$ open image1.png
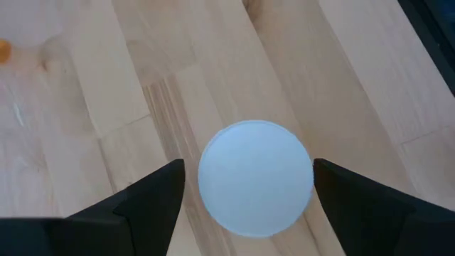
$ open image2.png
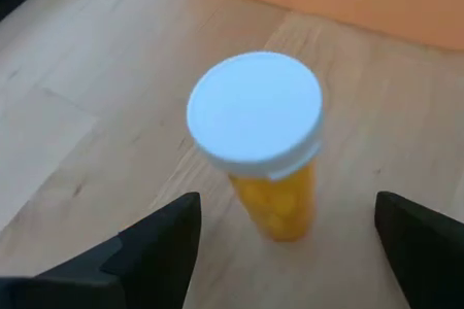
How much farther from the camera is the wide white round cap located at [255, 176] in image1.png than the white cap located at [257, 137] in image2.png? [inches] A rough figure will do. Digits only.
1

